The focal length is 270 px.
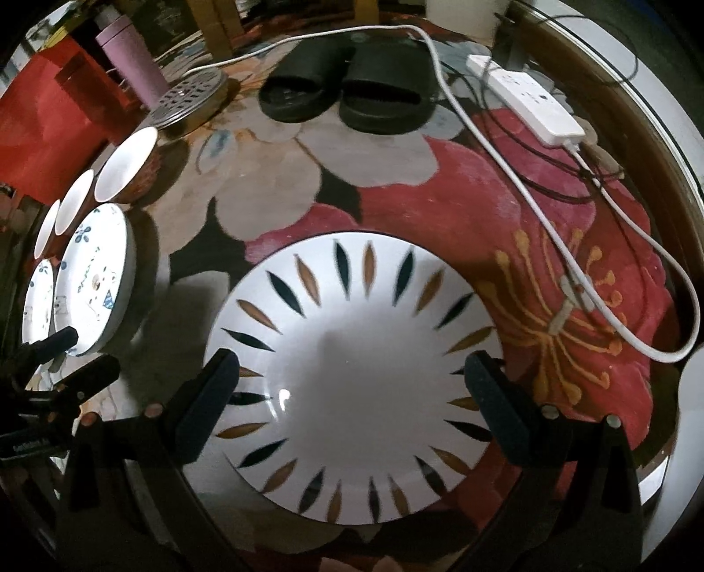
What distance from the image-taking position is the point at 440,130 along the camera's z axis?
9.52 inches

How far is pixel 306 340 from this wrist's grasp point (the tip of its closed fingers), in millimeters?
64

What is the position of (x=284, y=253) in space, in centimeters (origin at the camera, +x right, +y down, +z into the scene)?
(-4.3, -1.8, 18.0)

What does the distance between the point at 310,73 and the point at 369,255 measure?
22.2cm

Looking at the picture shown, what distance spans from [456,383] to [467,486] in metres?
0.088

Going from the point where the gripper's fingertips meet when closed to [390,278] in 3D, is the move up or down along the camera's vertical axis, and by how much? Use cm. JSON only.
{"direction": "up", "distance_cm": 3.8}

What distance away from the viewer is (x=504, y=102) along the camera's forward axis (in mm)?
252

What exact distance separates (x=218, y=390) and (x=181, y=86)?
45.7 cm

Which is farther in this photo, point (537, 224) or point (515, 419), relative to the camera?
point (537, 224)

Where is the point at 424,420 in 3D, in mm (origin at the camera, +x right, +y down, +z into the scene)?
(52, 96, 161)

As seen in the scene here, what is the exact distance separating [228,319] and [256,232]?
0.085 meters

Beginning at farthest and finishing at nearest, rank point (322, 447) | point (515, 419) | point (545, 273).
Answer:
point (545, 273) → point (322, 447) → point (515, 419)

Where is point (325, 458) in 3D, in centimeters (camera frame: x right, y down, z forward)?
(-1.5, 12.3, 15.7)

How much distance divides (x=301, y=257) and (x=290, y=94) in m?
0.231

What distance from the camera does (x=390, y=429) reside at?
0.532 ft

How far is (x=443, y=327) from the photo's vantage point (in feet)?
0.575

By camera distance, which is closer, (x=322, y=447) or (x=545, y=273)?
(x=322, y=447)

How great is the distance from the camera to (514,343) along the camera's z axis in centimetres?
17.4

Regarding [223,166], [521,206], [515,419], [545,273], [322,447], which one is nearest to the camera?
[515,419]

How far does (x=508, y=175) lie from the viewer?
21.5 cm

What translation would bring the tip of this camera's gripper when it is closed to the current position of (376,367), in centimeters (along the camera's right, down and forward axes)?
(1.9, 2.3, 4.7)

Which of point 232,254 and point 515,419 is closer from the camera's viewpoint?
point 515,419

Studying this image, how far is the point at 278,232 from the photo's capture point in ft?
0.724

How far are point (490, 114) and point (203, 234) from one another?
345 mm

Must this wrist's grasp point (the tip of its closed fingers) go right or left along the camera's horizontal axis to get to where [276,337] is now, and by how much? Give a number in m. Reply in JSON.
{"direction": "left", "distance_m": 0.052}

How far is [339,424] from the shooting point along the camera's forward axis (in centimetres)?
16.5

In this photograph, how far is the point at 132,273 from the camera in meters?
0.204
